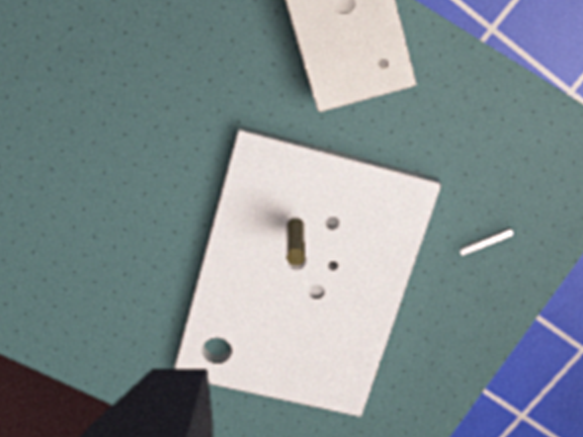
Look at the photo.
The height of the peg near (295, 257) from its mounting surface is 42 millimetres.
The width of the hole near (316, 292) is 9 millimetres.
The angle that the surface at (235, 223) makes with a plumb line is 90 degrees.
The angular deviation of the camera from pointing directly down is 22 degrees.
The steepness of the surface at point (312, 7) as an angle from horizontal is 0 degrees.
